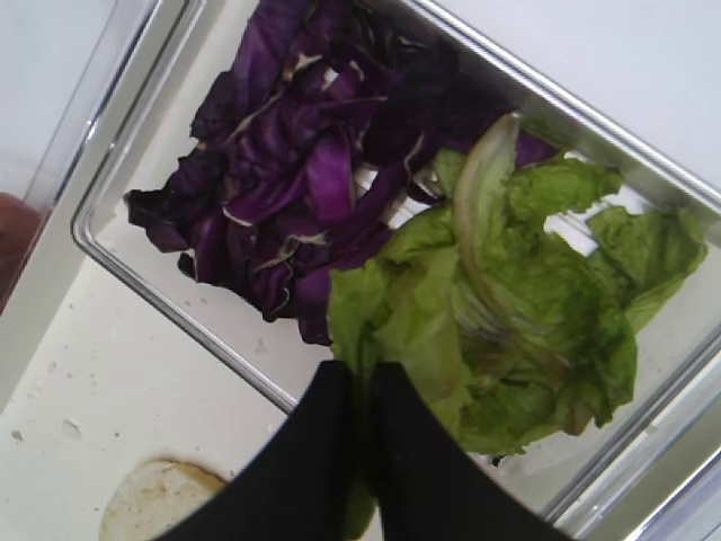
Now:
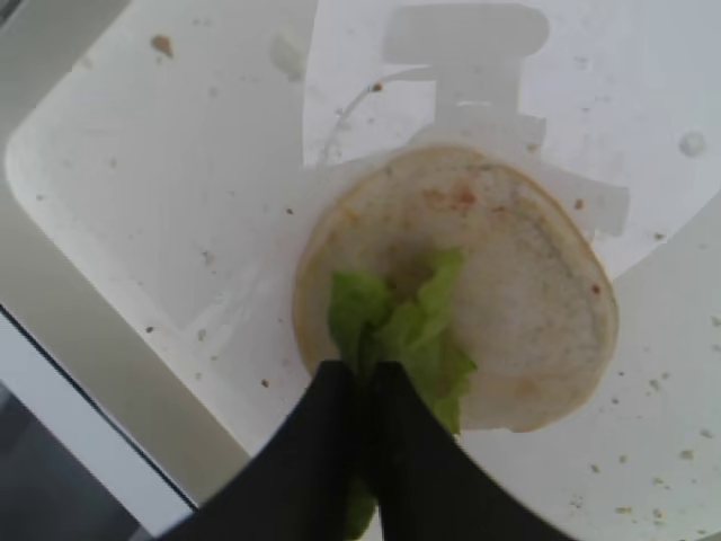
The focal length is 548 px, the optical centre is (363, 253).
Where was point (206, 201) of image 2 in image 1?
[54, 512]
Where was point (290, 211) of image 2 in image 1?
[95, 509]
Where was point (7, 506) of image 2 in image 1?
out of view
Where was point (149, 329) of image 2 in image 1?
out of view
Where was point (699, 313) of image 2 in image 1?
hidden
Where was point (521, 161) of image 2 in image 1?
[193, 456]
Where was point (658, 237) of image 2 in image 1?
hidden
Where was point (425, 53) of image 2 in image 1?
[129, 413]
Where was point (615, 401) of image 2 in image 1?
out of view
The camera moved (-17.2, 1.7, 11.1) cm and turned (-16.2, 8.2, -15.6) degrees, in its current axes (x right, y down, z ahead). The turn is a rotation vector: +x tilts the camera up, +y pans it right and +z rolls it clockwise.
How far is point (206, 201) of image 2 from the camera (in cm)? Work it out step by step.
Same point in image 1: (54, 512)
Lens distortion: small
With the camera's turn undone = (54, 512) rotated by (16.2, -8.2, 15.6) degrees = (-73, 256)
Parallax in x = -73 - 206 = -279 px
Pixels from centre = -73 - 363 = -436 px
Depth = (focal length * move right - pixels from centre * move ahead) / parallax = (548 * (-17.2) - (-436) * 11.1) / (-279) = (-9425.6 - (-4839.6)) / (-279) = -4586 / (-279) = 16.4 cm
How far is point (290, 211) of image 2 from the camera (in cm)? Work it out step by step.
Same point in image 1: (95, 509)
Lens distortion: small
With the camera's turn undone = (95, 509) rotated by (16.2, -8.2, 15.6) degrees = (-27, 263)
Parallax in x = -27 - 290 = -317 px
Pixels from centre = -27 - 363 = -390 px
Depth = (focal length * move right - pixels from centre * move ahead) / parallax = (548 * (-17.2) - (-390) * 11.1) / (-317) = (-9425.6 - (-4329)) / (-317) = -5096.6 / (-317) = 16.1 cm
